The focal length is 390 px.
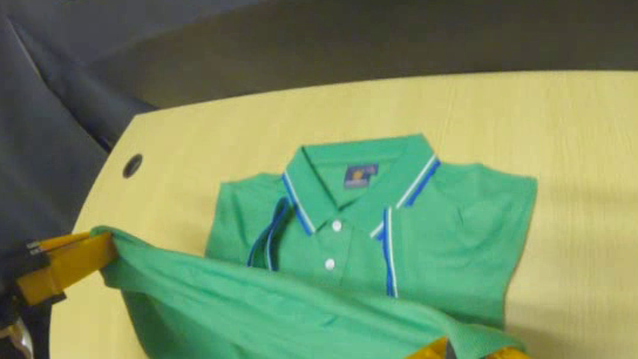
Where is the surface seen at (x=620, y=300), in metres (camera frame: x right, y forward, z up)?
(0.223, 0.206, -0.114)

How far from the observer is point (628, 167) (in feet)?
0.866

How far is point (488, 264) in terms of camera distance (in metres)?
0.277

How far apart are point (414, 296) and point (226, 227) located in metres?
0.242

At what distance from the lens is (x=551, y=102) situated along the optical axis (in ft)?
1.148

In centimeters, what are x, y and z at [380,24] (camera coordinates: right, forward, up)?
(5.7, 38.9, 19.9)

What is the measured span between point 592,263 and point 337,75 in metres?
0.410

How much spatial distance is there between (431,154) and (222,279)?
246 millimetres

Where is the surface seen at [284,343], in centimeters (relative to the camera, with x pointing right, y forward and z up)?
(-3.9, 27.4, -14.4)

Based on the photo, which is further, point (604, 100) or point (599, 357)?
point (604, 100)

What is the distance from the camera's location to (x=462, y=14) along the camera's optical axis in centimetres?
33.9

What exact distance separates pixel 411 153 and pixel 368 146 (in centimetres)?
5.4

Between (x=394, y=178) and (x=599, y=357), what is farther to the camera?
(x=394, y=178)

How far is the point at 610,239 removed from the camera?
9.38 inches

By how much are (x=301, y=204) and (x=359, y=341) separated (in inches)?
7.69

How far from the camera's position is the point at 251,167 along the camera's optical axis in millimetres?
494

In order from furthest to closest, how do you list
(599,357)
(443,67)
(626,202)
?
(443,67), (626,202), (599,357)

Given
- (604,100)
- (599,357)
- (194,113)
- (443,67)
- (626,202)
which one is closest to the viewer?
(599,357)

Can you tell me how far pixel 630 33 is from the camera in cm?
26.6

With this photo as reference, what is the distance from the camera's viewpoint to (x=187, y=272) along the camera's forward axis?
32.1 cm

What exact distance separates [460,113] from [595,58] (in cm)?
18.3

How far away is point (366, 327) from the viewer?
0.235 metres

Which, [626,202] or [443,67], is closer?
[626,202]
